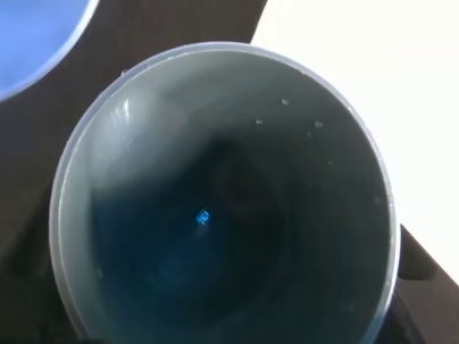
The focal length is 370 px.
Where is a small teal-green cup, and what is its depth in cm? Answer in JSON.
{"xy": [223, 198], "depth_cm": 14.1}
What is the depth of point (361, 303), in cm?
7.9
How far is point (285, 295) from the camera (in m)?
0.109
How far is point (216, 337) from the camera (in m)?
0.105
